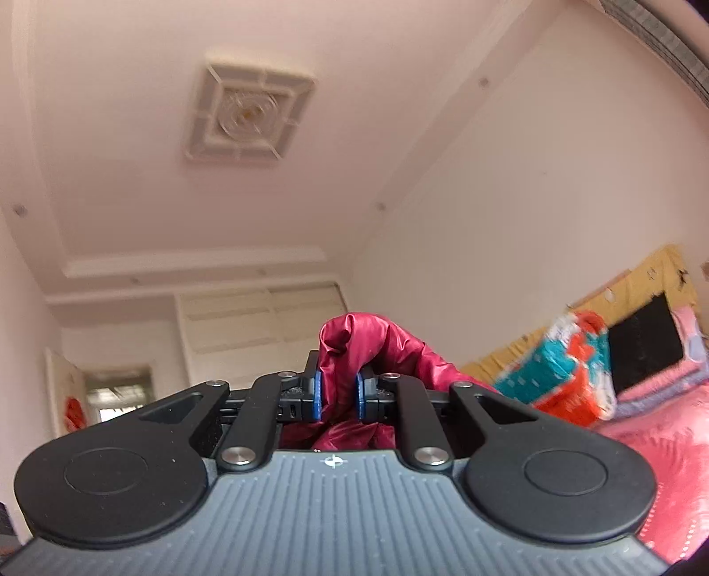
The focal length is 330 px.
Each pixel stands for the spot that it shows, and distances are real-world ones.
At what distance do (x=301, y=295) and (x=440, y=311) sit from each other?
4.454 ft

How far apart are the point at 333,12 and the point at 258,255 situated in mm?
2028

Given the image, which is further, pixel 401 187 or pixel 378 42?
pixel 401 187

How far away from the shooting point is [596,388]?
872 millimetres

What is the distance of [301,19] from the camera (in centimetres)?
111.0

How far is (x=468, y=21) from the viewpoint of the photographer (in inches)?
50.07

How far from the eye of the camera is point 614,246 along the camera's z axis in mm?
1182

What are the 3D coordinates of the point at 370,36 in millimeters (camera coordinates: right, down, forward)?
(126, -1262, 1301)

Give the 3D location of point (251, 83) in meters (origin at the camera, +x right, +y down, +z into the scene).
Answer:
(-0.467, -1.010, 1.355)

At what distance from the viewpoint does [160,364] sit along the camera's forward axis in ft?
8.380

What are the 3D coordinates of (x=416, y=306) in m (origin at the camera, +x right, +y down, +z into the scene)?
(0.525, 0.143, 2.392)

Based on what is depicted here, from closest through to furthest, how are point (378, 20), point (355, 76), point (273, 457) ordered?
1. point (273, 457)
2. point (378, 20)
3. point (355, 76)

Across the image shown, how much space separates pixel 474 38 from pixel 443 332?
1.938 m

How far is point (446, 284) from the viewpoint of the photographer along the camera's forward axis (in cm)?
213.9

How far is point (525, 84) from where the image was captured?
1390 millimetres

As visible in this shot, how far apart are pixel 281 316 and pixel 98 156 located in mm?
1981

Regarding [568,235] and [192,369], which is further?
[192,369]

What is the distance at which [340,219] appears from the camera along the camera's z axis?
9.032 ft

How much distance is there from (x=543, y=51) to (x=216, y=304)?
10.017 ft

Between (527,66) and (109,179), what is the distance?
251.6cm

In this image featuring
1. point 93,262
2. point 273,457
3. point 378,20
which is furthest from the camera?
point 93,262

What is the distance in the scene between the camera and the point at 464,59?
1.535 m

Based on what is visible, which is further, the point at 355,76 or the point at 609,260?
the point at 355,76
